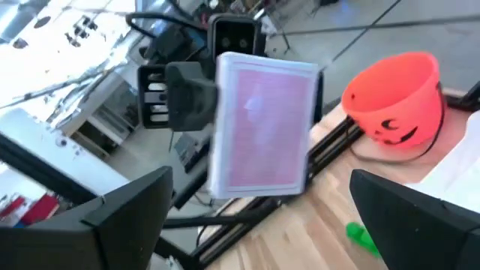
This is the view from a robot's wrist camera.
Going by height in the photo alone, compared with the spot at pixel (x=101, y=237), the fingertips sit higher.
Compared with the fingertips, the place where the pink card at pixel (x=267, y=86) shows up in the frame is higher.
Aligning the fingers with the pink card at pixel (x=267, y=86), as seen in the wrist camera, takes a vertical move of 3.2 centimetres up.
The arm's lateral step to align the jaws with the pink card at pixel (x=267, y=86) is 0.6 centimetres to the right.
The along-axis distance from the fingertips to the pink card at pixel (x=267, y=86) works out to 5.3 centimetres.
